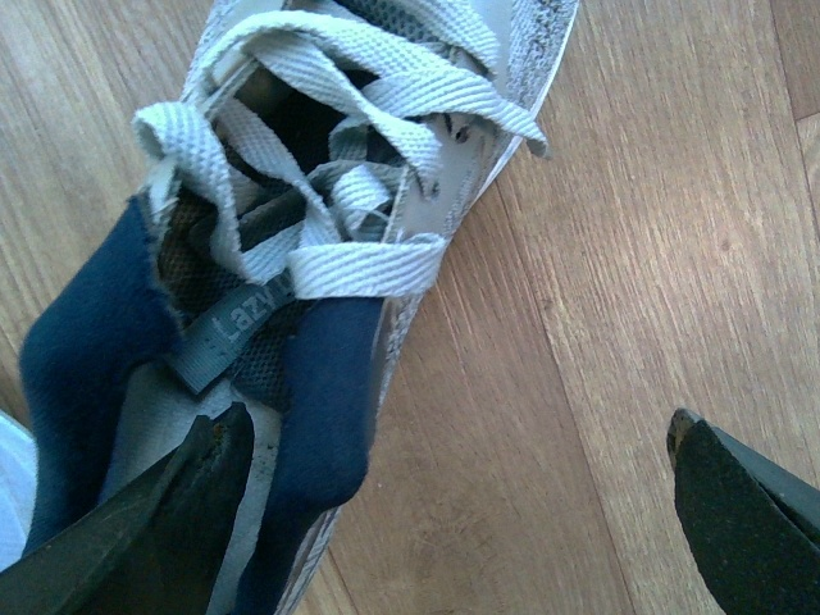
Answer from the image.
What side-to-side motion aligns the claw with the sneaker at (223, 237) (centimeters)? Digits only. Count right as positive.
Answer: -3.9
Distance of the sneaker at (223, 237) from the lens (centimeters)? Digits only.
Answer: 8.2
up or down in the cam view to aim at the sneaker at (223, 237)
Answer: up
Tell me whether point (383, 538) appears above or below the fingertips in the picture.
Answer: below
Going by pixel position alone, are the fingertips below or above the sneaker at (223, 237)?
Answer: below
